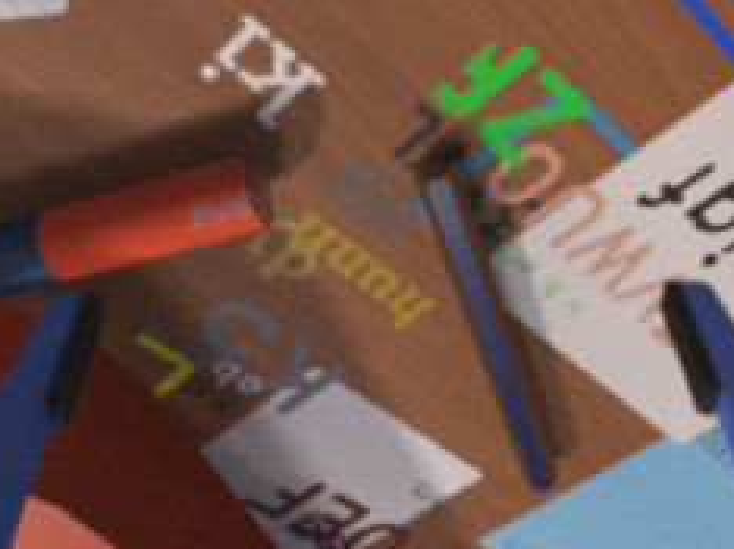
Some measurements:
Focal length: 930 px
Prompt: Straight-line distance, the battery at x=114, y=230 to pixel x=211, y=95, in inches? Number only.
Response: 0.9

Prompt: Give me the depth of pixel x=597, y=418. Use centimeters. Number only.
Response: 17.3

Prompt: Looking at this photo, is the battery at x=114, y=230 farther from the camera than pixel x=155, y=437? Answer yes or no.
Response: no

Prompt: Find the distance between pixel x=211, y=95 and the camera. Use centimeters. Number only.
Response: 12.5

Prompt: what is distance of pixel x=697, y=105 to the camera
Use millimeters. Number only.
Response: 127

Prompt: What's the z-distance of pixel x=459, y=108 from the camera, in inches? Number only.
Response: 5.0

